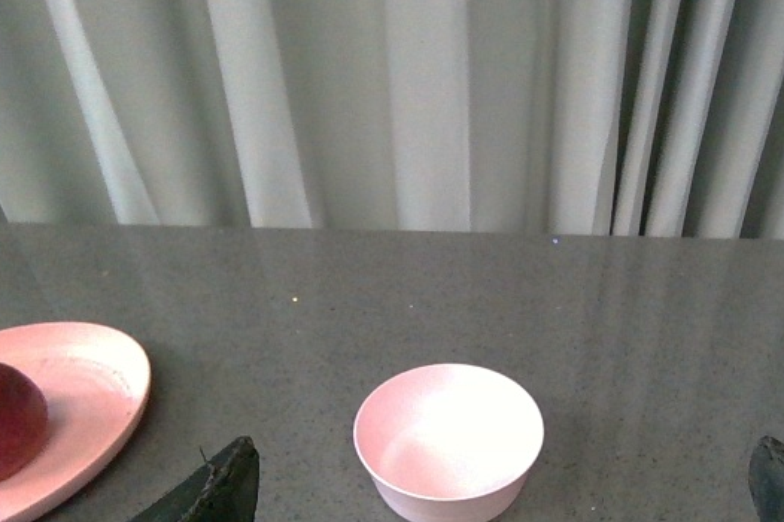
Q1. How far back from the lens is the apple (millimetres)?
A1. 390

Q2. Is the gripper going to be short of the bowl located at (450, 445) even after moving 200 mm in the direction it points?
A2. Yes

Q3. Sideways move to line up with the apple, please. Measure in millimetres. Count left as positive.
A3. 305

Q4. How far must I translate sideways so my jaws align with the bowl (millimetres)? Count left as positive.
A4. 12

